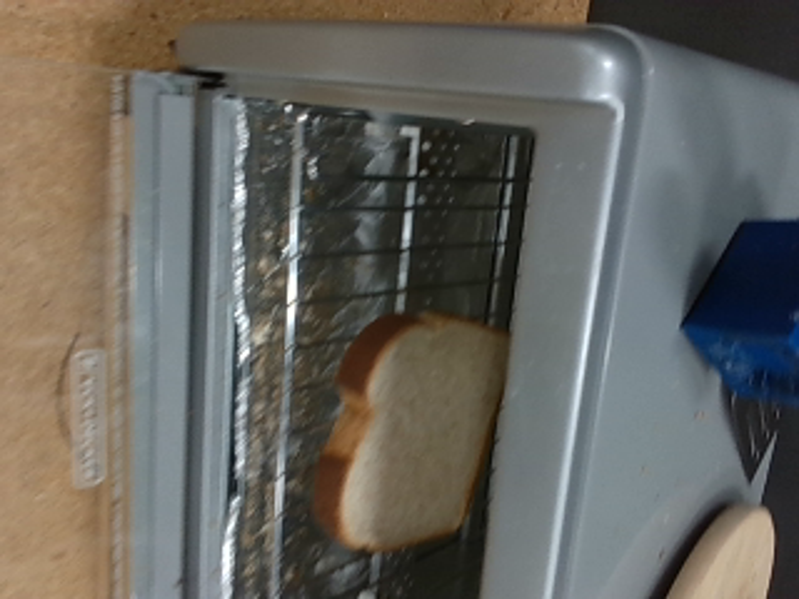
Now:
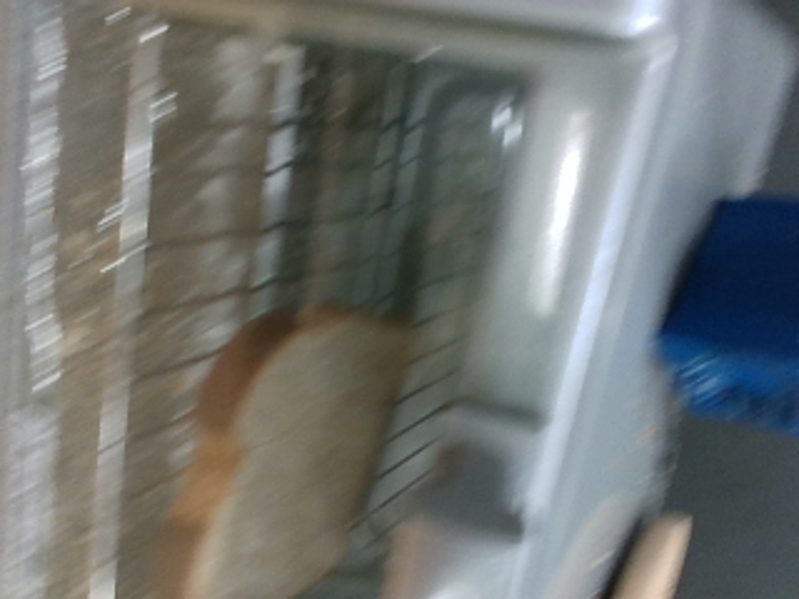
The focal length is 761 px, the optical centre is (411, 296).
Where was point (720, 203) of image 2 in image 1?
[740, 224]
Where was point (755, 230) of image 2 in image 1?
[765, 242]
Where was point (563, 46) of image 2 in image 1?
[558, 111]
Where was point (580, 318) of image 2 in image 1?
[582, 295]
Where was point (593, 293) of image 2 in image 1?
[590, 277]
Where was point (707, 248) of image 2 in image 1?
[728, 257]
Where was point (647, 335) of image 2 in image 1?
[668, 322]
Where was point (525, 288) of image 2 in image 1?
[544, 274]
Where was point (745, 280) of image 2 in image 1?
[750, 280]
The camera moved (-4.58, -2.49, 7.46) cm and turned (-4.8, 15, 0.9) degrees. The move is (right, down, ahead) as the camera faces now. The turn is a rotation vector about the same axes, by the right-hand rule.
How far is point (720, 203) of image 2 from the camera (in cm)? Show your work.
Match in image 1: (740, 224)
Lens distortion: small
Without the rotation = (740, 224) rotated by (4.8, -15, -0.9) degrees = (524, 163)
Parallax in x = 524 − 720 = -196 px
Pixels from centre = 524 − 411 = 113 px
Depth = (focal length × move right − pixels from centre × move ahead) ÷ parallax = (761 × (-4.58) − 113 × 7.46) ÷ (-196) = (-3485.38 − 842.98) ÷ (-196) = -4328.36 ÷ (-196) = 22.1 cm
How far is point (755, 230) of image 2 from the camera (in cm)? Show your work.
Match in image 1: (765, 242)
Lens distortion: small
Without the rotation = (765, 242) rotated by (4.8, -15, -0.9) degrees = (545, 180)
Parallax in x = 545 − 755 = -210 px
Pixels from centre = 545 − 411 = 134 px
Depth = (focal length × move right − pixels from centre × move ahead) ÷ parallax = (761 × (-4.58) − 134 × 7.46) ÷ (-210) = (-3485.38 − 999.64) ÷ (-210) = -4485.02 ÷ (-210) = 21.4 cm
